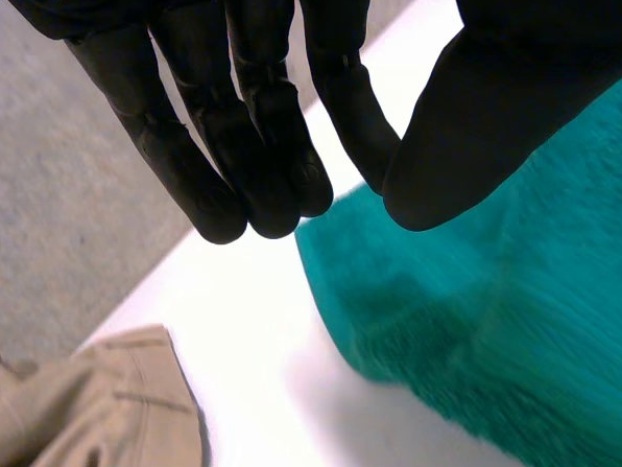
- 3D dist the crumpled tan garment @ (90, 417) to point (301, 337): 5 inches
- distance between point (137, 270) and point (53, 86): 11 inches
- depth at the crumpled tan garment @ (90, 417): 9 inches
- point (318, 425) or point (286, 339) farther away: Point (286, 339)
- measured depth of point (403, 80): 20 inches
- distance camera to point (226, 355): 13 inches
- straight-line distance point (286, 339) to point (403, 80): 14 inches
